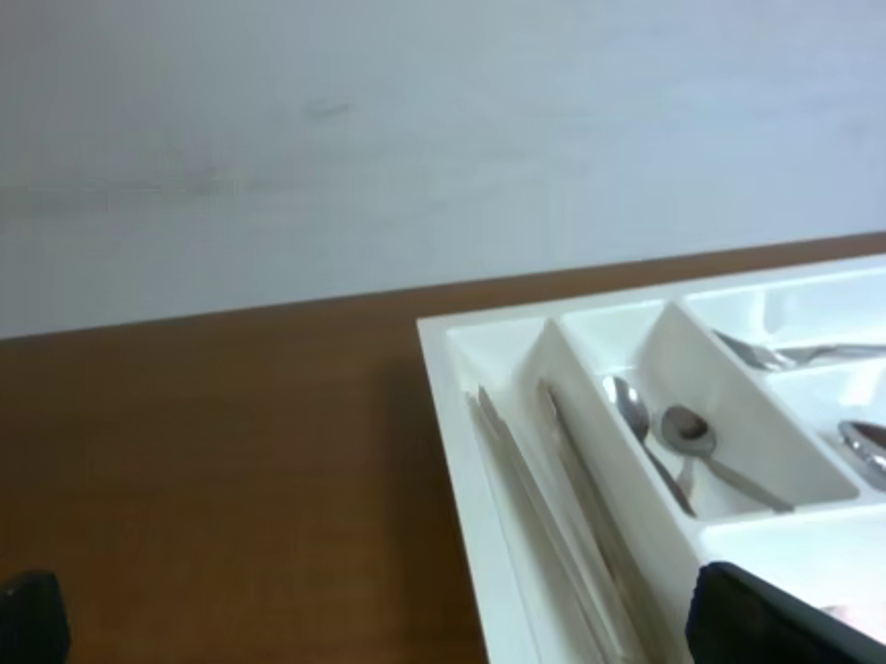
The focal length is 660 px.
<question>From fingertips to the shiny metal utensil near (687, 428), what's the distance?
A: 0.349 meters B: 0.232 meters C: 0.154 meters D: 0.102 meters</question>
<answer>A</answer>
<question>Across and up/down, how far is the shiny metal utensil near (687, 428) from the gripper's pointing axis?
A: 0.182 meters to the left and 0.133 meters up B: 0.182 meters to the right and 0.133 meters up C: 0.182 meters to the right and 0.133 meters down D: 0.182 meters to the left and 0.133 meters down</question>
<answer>C</answer>
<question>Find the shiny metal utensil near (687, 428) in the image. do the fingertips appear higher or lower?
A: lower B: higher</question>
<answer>A</answer>
